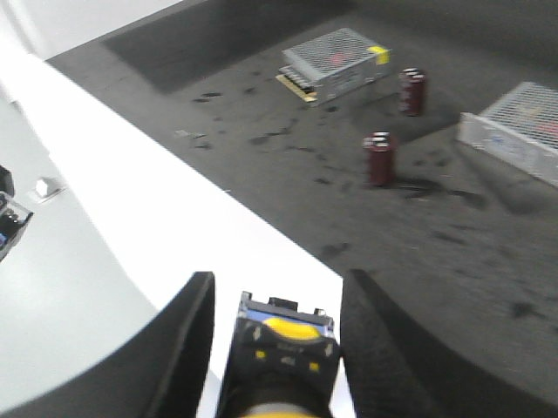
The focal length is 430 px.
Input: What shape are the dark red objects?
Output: They are upright cylinders.
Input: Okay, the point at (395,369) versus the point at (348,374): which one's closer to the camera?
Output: the point at (395,369)
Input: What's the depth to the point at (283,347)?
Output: approx. 10.6 cm
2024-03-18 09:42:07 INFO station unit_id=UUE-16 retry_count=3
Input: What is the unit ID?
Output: UUE-16
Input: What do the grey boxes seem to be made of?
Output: They seem to be made of metal.
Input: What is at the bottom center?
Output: Black gripper fingers
